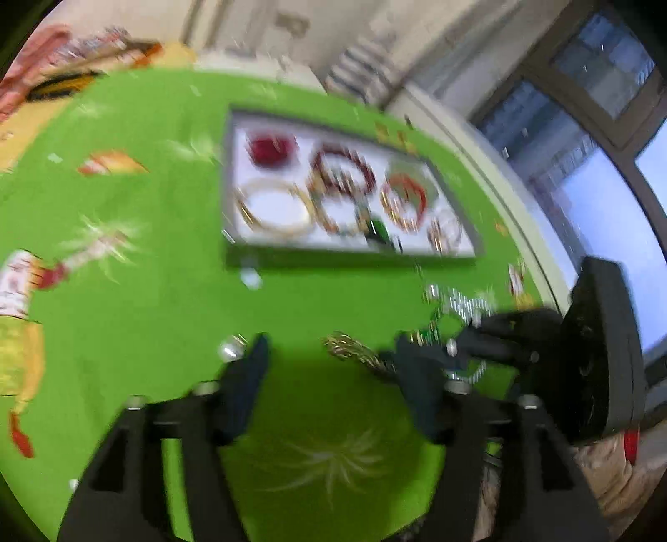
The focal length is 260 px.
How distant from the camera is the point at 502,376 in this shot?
0.753 ft

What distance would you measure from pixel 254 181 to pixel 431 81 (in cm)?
94.4

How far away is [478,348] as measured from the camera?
147 millimetres

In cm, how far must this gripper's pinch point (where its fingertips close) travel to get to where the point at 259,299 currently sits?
5.7

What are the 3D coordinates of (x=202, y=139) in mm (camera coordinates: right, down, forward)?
(-127, -132, 204)

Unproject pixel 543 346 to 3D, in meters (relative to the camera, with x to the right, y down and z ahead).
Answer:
(0.144, 0.049, 0.127)

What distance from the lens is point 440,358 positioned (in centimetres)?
14.7

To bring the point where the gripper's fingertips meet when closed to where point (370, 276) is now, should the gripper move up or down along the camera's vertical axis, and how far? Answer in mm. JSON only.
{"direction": "up", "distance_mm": 33}

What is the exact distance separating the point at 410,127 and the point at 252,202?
0.481 meters

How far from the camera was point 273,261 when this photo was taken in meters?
0.162

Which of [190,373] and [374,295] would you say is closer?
[190,373]

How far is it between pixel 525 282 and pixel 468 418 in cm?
46.9

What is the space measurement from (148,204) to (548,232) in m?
0.864

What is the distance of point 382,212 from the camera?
0.259m

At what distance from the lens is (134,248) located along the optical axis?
0.131 m

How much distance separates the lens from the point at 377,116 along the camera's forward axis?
0.436 metres

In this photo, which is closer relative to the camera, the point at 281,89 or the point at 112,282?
the point at 112,282

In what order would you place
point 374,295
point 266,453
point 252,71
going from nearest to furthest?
point 266,453
point 374,295
point 252,71

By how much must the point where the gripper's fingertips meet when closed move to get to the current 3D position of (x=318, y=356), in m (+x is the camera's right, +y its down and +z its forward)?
(-0.009, 0.017, 0.027)

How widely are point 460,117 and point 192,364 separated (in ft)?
3.599

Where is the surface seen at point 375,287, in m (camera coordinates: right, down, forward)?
(0.035, 0.011, 0.207)

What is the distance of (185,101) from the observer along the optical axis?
222mm

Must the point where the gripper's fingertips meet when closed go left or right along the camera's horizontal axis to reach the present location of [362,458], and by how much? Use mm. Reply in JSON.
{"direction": "right", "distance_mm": 19}

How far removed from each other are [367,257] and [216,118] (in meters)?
0.228

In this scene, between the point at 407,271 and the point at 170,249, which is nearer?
the point at 170,249

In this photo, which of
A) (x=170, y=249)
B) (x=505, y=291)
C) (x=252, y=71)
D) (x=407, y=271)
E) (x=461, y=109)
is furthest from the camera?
(x=461, y=109)

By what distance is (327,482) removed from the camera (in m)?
0.117
